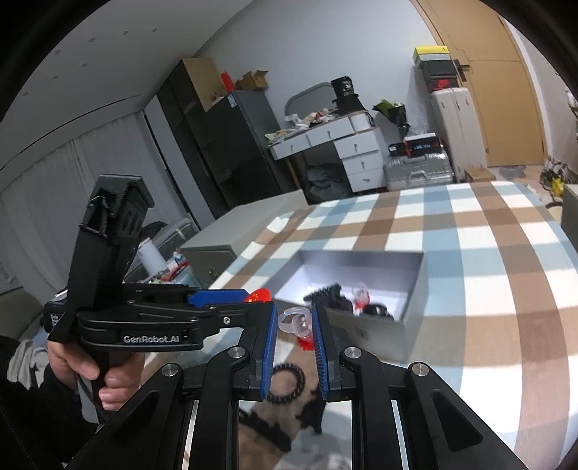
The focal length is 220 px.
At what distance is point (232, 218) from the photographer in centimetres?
83.1

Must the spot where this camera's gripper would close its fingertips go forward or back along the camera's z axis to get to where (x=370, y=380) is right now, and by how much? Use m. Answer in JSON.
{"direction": "back", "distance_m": 0.068}

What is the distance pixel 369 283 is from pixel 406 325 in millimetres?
127

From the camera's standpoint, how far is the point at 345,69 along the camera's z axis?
1520mm

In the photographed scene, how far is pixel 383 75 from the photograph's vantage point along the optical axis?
1405mm

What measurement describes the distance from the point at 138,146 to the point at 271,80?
230.1cm

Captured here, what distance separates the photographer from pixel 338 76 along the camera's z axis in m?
1.587

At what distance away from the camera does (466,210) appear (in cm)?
33.0

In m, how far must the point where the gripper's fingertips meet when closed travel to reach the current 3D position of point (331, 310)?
0.073

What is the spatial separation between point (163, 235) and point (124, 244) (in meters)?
1.825

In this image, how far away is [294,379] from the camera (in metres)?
0.209

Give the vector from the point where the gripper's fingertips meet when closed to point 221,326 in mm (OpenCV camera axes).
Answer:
(-51, 14, 10)

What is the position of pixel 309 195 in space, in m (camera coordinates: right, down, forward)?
(0.136, -0.536, 2.113)

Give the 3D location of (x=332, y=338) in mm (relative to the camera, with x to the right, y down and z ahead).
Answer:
(16, 37, 88)

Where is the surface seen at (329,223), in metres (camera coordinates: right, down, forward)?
(0.082, -0.066, 0.533)

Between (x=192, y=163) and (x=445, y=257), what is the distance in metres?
3.030

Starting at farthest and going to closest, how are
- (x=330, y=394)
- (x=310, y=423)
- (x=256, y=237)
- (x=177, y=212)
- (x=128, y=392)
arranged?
(x=177, y=212)
(x=256, y=237)
(x=310, y=423)
(x=128, y=392)
(x=330, y=394)

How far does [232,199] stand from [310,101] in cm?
144.5

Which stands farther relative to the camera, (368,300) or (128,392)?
(368,300)

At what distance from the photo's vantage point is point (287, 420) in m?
0.167

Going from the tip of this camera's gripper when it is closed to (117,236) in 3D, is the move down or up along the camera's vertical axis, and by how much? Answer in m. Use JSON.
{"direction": "up", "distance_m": 0.046}

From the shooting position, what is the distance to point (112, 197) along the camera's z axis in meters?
0.096

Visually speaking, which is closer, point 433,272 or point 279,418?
point 279,418

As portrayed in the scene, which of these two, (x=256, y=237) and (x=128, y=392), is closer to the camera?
(x=128, y=392)

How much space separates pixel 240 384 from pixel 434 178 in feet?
4.978

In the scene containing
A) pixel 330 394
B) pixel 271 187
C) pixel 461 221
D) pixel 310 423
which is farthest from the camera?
pixel 271 187

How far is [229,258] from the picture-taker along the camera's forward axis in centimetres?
58.6
